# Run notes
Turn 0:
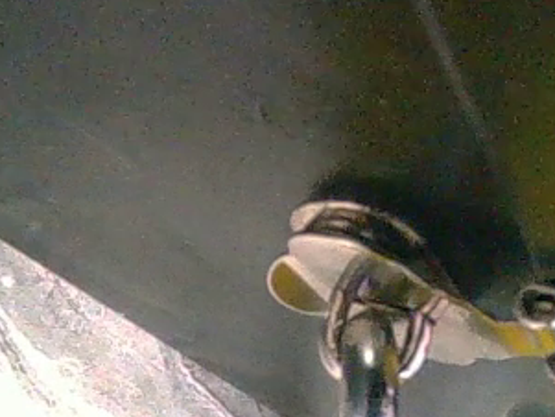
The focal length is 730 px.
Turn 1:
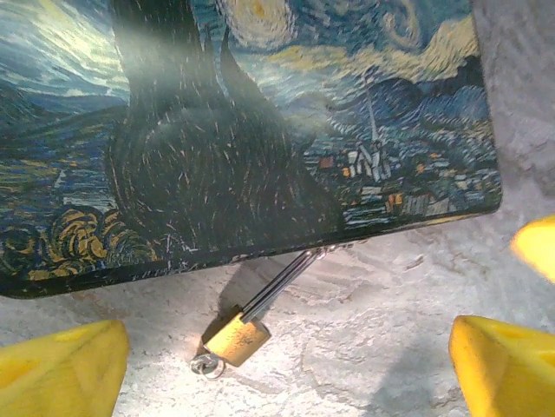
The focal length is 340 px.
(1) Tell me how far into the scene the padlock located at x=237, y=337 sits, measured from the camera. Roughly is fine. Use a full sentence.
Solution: The padlock located at x=237, y=337 is at a depth of 18 cm.
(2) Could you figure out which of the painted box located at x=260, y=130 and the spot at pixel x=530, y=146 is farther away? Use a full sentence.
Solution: Of the painted box located at x=260, y=130 and the spot at pixel x=530, y=146, the one sitting further away is the spot at pixel x=530, y=146.
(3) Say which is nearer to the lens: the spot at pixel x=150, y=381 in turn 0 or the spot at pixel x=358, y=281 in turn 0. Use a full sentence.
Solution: Comparing the spot at pixel x=150, y=381 in turn 0 with the spot at pixel x=358, y=281 in turn 0, the nearer to the camera is the spot at pixel x=358, y=281 in turn 0.
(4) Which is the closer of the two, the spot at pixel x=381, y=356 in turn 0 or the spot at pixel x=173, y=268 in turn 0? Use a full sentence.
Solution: Out of the spot at pixel x=381, y=356 in turn 0 and the spot at pixel x=173, y=268 in turn 0, closest to the camera is the spot at pixel x=381, y=356 in turn 0.
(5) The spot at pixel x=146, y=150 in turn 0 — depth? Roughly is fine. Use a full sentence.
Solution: The distance from the camera to the spot at pixel x=146, y=150 in turn 0 is 7 cm.
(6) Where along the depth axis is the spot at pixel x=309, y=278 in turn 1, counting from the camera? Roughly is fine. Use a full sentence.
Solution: The spot at pixel x=309, y=278 in turn 1 lies at roughly 23 cm from the camera.
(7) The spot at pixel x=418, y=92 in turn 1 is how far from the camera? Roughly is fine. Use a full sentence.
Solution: Measured from the camera, the spot at pixel x=418, y=92 in turn 1 is 17 cm away.
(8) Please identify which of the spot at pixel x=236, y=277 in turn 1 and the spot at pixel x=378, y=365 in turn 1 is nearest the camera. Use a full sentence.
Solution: The spot at pixel x=236, y=277 in turn 1 and the spot at pixel x=378, y=365 in turn 1 differ in depth, and the closer of them is the spot at pixel x=236, y=277 in turn 1.
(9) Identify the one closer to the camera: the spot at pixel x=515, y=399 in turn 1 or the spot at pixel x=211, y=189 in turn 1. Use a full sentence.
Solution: In the comparison between the spot at pixel x=515, y=399 in turn 1 and the spot at pixel x=211, y=189 in turn 1, the closer to the camera is the spot at pixel x=515, y=399 in turn 1.
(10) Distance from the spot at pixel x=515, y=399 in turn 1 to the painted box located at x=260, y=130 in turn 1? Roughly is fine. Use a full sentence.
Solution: A straight line from the painted box located at x=260, y=130 in turn 1 to the spot at pixel x=515, y=399 in turn 1 would be 10 cm long.
